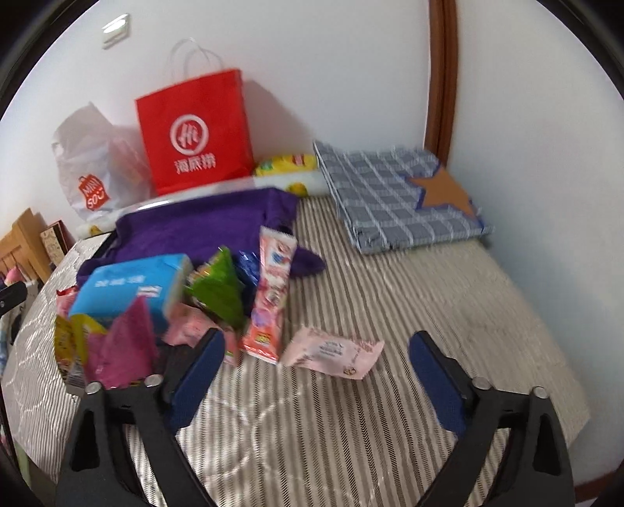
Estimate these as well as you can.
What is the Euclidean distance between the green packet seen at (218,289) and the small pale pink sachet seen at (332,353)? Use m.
About 0.110 m apart.
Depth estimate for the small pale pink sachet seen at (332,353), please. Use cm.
The small pale pink sachet seen at (332,353) sits about 17.8 cm away.
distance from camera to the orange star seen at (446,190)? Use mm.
Close to 384 mm.
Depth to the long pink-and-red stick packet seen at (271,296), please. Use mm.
206 mm or so.
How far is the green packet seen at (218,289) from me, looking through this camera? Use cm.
Approximately 19.7 cm.
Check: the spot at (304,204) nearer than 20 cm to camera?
No.
